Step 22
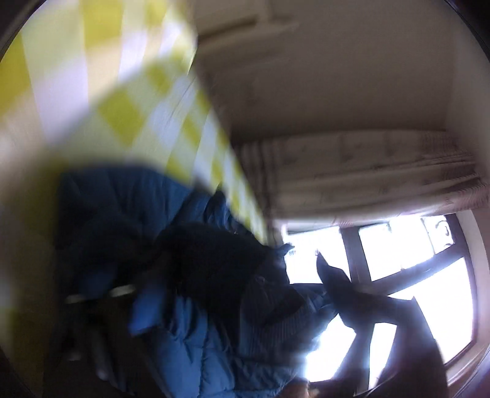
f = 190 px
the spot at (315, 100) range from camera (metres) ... 1.050
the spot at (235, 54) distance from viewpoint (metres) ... 0.815
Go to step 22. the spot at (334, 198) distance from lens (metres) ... 0.809
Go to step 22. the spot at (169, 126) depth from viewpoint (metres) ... 0.243
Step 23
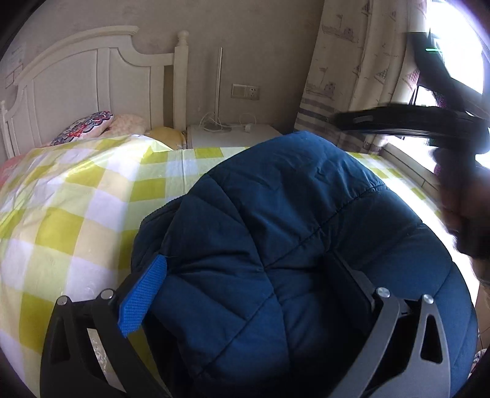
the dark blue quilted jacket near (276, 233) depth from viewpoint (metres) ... 0.116
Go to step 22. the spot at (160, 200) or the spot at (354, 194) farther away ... spot at (354, 194)
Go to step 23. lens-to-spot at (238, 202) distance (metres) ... 0.128
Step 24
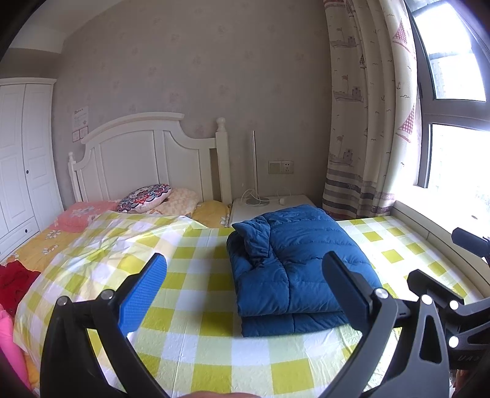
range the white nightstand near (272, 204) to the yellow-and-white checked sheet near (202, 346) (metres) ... 1.027
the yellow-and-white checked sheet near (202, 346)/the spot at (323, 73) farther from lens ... spot at (323, 73)
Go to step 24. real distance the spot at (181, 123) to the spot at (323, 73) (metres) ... 1.070
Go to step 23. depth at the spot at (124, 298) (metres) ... 0.062
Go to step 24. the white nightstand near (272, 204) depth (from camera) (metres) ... 1.207
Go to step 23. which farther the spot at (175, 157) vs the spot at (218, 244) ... spot at (175, 157)
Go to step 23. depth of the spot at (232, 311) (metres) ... 0.088
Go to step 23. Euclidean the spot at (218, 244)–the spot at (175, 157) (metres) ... 0.297
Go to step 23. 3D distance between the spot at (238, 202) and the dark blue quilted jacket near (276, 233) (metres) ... 0.033
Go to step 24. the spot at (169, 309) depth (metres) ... 0.309
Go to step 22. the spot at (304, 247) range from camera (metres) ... 1.269
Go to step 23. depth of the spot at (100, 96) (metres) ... 0.708
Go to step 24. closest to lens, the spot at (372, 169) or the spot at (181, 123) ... spot at (372, 169)
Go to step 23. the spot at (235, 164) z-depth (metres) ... 0.155
